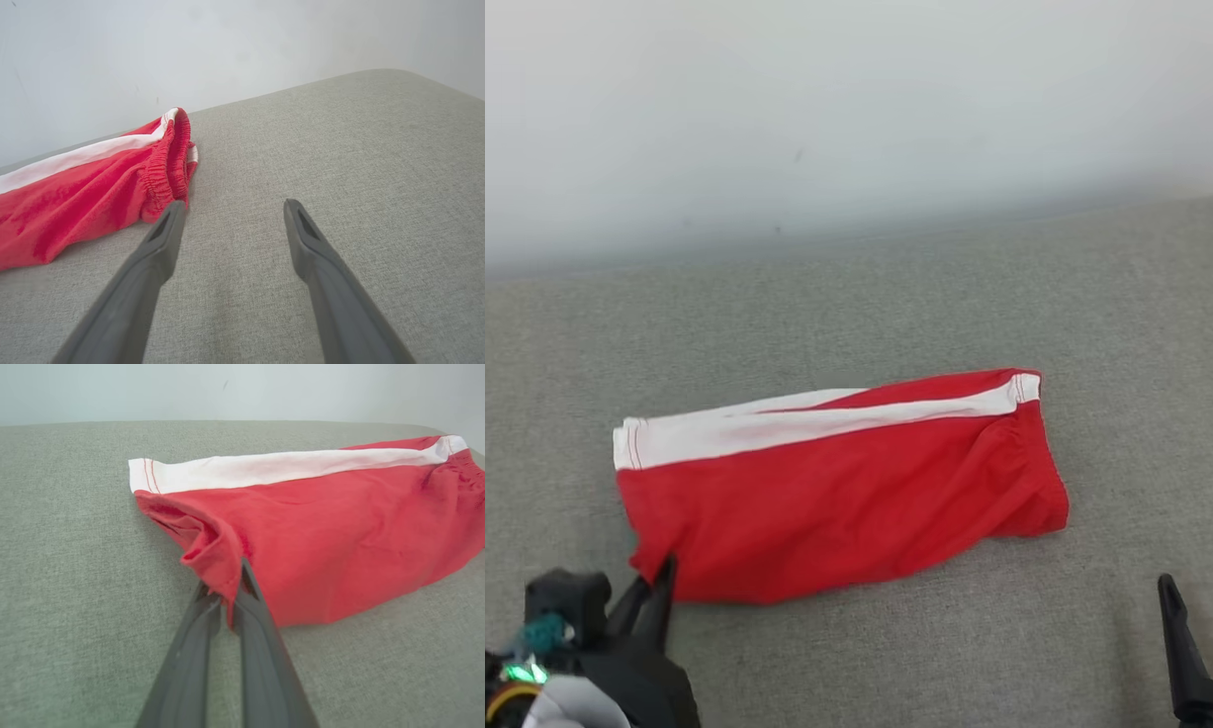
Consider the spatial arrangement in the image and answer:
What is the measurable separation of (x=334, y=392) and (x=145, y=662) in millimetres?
633

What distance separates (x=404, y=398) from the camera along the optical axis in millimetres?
618

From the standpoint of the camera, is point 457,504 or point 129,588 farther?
point 457,504

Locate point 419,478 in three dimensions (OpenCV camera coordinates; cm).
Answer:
(16.7, -6.3, 23.8)

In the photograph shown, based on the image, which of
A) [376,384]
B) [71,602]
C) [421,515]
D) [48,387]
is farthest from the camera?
[376,384]

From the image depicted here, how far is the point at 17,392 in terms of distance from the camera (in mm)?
343

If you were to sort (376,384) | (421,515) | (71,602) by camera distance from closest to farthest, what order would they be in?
(71,602) < (421,515) < (376,384)

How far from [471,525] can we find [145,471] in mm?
275

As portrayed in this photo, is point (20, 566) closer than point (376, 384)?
Yes

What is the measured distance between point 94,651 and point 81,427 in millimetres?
257

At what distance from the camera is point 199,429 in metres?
0.296

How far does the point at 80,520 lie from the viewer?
16.2 centimetres

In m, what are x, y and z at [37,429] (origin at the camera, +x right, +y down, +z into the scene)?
(-0.221, -0.127, 0.242)

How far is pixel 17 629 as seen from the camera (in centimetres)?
11.1

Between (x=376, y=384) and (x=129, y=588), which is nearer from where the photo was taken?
(x=129, y=588)

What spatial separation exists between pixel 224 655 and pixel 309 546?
7.9 centimetres

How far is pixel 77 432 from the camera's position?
0.249 metres

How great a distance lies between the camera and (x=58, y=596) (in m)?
0.126

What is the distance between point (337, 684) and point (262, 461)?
0.173 m

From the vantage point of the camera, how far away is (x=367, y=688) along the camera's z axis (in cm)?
13.8

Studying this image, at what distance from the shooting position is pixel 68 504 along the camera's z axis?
0.555 feet

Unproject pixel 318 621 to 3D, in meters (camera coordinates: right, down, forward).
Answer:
(0.047, 0.047, 0.152)

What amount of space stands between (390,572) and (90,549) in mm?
204
